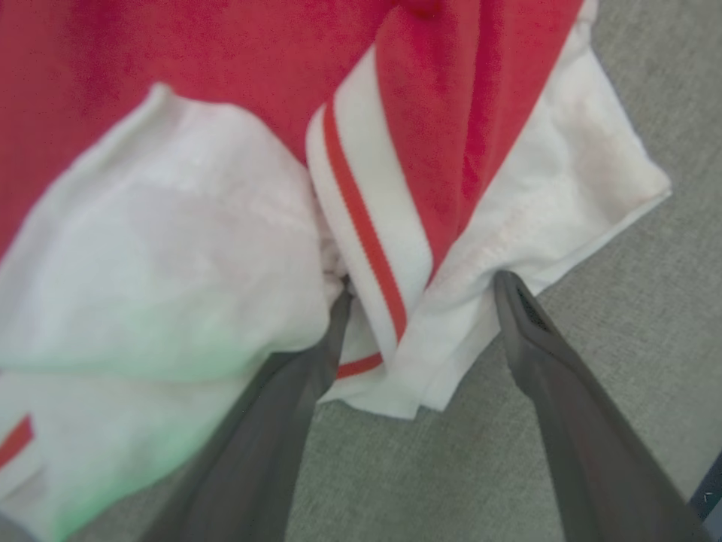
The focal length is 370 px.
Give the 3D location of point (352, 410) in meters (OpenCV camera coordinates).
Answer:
(-0.002, 0.033, 0.090)

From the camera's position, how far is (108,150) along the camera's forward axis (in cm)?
7.3

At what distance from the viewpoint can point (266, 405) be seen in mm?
68

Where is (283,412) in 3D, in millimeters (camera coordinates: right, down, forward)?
(-14, 25, 68)

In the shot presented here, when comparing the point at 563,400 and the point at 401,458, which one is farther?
the point at 401,458

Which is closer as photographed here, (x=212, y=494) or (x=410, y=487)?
(x=212, y=494)

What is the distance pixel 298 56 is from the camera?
0.079 metres

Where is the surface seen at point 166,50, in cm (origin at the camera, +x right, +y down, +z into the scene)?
(-3.7, -4.2, 7.2)

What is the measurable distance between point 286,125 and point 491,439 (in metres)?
0.096

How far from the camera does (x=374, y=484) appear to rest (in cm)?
9.3

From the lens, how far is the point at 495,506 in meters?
0.099

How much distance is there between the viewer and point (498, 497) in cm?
9.9

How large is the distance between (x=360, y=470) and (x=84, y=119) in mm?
96

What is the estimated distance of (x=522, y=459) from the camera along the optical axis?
10.0 cm

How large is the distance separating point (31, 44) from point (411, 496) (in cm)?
12.6

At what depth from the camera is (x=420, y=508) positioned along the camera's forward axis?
96mm

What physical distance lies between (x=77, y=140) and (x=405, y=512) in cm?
11.2

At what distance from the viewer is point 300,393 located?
7.1 cm
